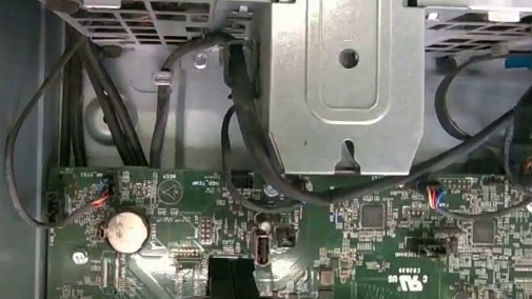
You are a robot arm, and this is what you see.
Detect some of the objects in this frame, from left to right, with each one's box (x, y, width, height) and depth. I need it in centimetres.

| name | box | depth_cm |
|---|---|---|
| black cable | [59, 61, 14, 106] | 21.9 |
| black cable | [67, 56, 20, 111] | 21.8 |
| black cable | [79, 43, 57, 122] | 21.6 |
| black cable | [85, 43, 62, 123] | 21.5 |
| black cable | [150, 32, 84, 136] | 17.5 |
| silver metal bracket | [153, 71, 20, 16] | 21.8 |
| black cable | [221, 106, 78, 108] | 20.6 |
| black cable | [228, 45, 286, 160] | 13.8 |
| black cable | [434, 54, 82, 86] | 19.9 |

